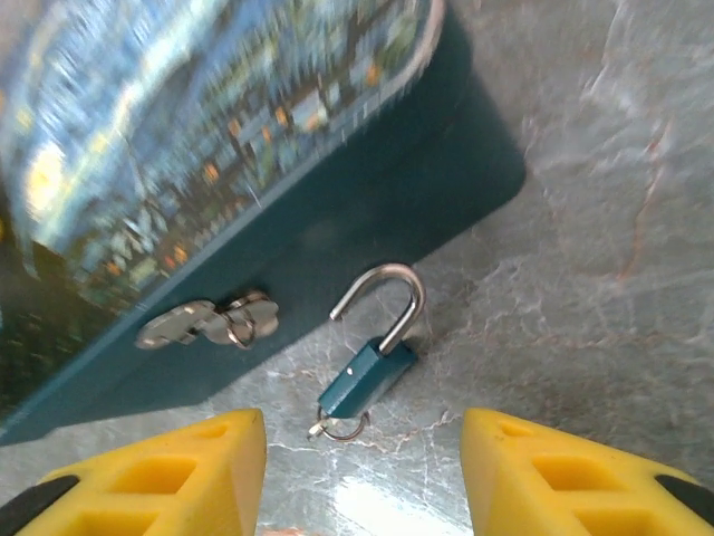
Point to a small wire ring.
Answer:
[338, 426]

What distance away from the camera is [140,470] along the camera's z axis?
0.231 feet

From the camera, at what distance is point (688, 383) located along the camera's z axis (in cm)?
10.2

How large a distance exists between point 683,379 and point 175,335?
0.122 meters

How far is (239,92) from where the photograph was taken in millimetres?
85

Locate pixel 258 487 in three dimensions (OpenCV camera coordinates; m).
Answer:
(-0.021, 0.046, 0.089)

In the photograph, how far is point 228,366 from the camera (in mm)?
154

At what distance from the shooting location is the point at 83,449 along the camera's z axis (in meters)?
0.229

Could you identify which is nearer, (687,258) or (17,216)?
(687,258)

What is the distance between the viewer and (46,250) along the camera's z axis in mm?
118

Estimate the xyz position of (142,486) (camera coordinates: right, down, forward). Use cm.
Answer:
(-3.6, 3.7, 7.1)

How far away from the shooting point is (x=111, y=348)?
4.01 inches

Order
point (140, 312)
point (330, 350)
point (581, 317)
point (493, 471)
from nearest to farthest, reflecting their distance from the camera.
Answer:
point (493, 471), point (140, 312), point (581, 317), point (330, 350)

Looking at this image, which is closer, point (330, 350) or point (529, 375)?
point (529, 375)

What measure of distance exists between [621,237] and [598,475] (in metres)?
0.068

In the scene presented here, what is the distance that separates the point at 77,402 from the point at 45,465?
0.181 m

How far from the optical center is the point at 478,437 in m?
0.081

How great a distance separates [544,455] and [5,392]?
13.6cm
